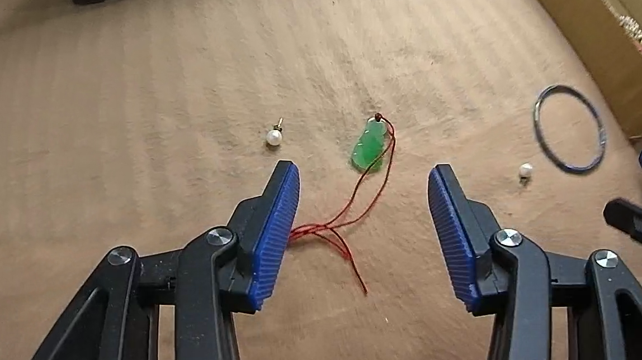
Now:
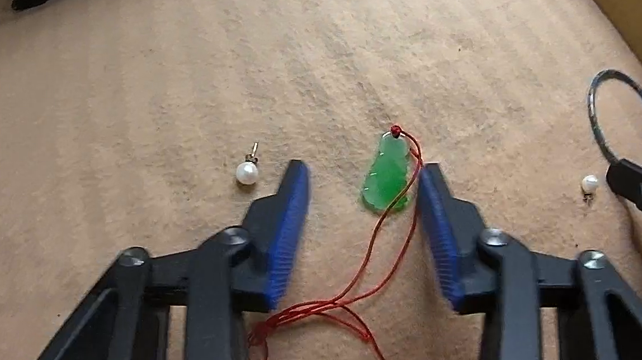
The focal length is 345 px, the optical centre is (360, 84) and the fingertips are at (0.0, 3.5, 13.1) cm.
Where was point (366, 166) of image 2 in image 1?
[355, 139]
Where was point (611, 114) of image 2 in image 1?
[555, 120]
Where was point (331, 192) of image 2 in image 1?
[331, 154]
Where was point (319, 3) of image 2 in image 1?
[330, 22]
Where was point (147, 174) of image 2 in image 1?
[201, 136]
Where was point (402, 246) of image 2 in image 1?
[376, 194]
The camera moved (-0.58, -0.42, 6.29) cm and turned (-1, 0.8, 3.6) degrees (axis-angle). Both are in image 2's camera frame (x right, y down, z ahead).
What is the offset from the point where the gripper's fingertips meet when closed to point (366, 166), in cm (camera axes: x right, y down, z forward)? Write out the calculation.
Match in image 1: (355, 139)
Lens distortion: small
Without the rotation = (355, 139) rotated by (1, -0.8, -3.6) degrees = (353, 133)
Disparity in y = 133 - 166 = -33 px
Pixels from centre = 133 - 84 = 49 px
Depth = (focal length × move down - pixels from centre × move ahead) / disparity = (345 × (-0.42) - 49 × 6.29) / (-33) = (-144.9 - 308.21) / (-33) = -453.11 / (-33) = 13.7 cm
Right of the camera = (x - centre x) × depth / focal length = (366 - 360) × 13.7 / 345 = 0.2 cm
Down from the camera = (y - centre y) × depth / focal length = (166 - 84) × 13.7 / 345 = 3.3 cm
Offset = (right, down, depth) - fingertips = (0.2, 3.3, 13.7) - (0.0, 3.5, 13.1) = (0.2, -0.2, 0.6) cm
If I closed now, would that point be between the fingertips? maybe
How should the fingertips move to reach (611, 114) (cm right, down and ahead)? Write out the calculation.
Match in image 1: (555, 120)
Lens distortion: too large to triangulate
Estimated depth ≈ 16.0 cm
Right of the camera ≈ 14.5 cm
Down from the camera ≈ 1.7 cm
Offset = (right, down, depth) - fingertips = (14.5, 1.7, 16.0) - (0.0, 3.5, 13.1) = (14.5, -1.8, 2.9) cm
If I closed now, would that point be between the fingertips? no
